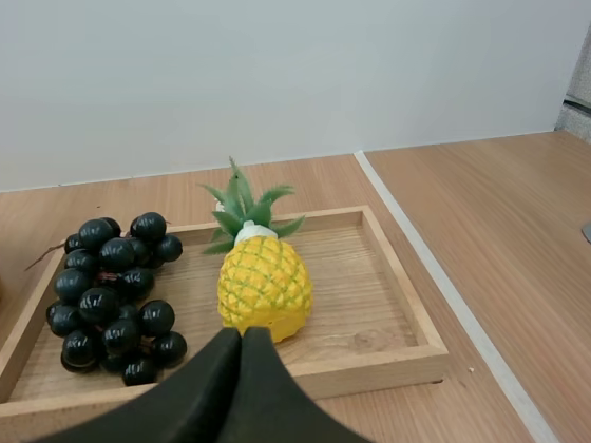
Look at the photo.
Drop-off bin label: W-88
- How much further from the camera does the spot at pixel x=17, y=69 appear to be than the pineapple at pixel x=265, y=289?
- 168 mm
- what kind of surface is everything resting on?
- It's a light brown wood-grain surface with a pale strip running across it.
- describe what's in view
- A bunch of dark grapes and a yellow pineapple with green leaves sit in a shallow tray, with a blurry dark gripper in the foreground.
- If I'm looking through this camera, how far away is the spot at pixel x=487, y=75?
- 471 mm
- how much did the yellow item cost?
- Can't tell from the photo.
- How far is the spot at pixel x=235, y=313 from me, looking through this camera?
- 227 mm
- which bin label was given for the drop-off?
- The drop-off bin label is W-88.
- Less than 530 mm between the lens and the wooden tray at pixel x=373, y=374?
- yes
